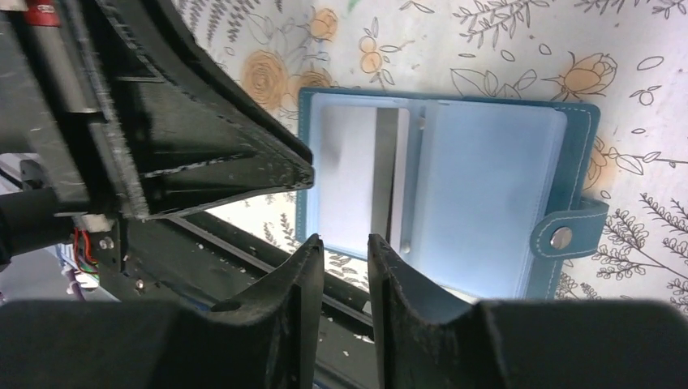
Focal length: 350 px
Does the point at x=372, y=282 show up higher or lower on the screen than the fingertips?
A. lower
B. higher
A.
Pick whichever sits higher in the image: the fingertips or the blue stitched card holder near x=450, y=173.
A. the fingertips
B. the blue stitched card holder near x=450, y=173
B.
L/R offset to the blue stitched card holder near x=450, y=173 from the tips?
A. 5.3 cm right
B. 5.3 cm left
A.
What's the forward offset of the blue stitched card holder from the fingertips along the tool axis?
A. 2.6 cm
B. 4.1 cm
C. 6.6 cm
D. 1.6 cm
B.
